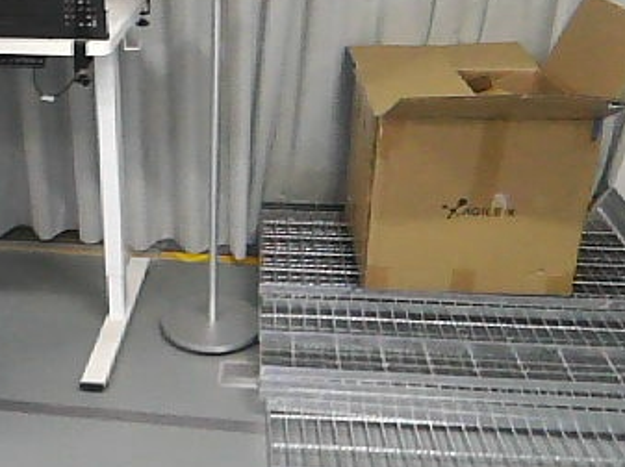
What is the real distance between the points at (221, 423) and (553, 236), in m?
0.920
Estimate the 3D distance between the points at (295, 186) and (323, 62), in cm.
45.4
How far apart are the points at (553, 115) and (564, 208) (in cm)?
22.0
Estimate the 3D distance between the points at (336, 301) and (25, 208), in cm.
113.1
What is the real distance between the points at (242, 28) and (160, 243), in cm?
71.9
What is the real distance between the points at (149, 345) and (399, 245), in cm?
74.0
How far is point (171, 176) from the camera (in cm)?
284.2
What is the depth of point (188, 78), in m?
2.588
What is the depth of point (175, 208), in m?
2.851
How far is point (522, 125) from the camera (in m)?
2.052
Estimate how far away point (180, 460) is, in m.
1.979
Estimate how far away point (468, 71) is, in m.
2.424
